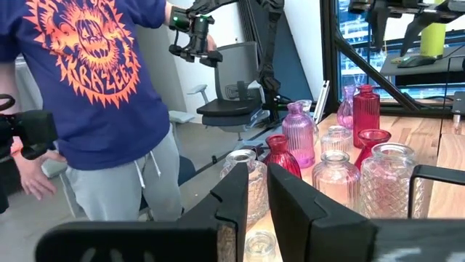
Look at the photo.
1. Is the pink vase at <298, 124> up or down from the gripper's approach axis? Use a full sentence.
In the gripper's frame, pointing straight at the pink vase at <298, 124> requires the gripper to move down.
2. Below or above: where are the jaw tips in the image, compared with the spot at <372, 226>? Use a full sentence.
In the image, the jaw tips are above the spot at <372, 226>.
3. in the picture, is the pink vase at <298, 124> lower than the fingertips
No.
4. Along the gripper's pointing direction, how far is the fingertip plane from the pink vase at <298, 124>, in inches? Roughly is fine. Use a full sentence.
For the fingertips to be even with the pink vase at <298, 124>, the arm must advance 13 inches.
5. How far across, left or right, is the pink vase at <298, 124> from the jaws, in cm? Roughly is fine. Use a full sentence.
For the fingers to line up with the pink vase at <298, 124>, the hand should shift 11 centimeters to the right.
